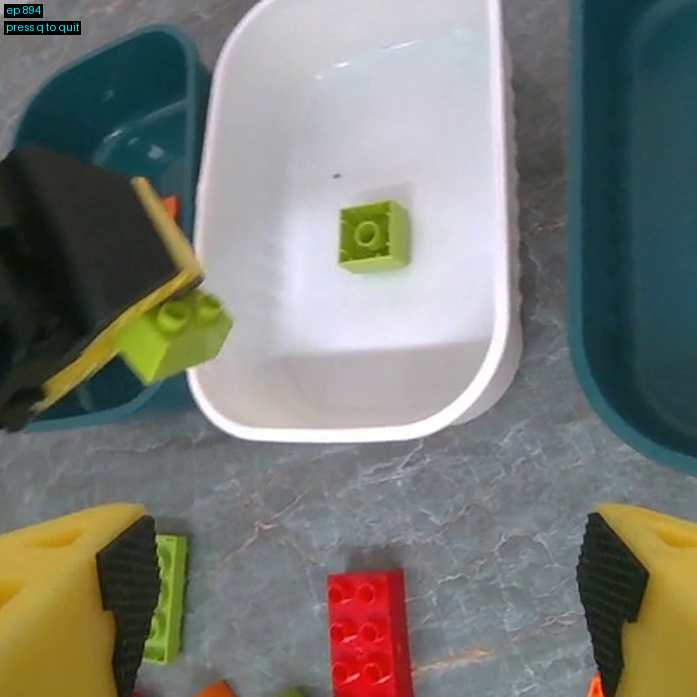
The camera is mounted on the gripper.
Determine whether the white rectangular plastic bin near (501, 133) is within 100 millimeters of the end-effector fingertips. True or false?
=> false
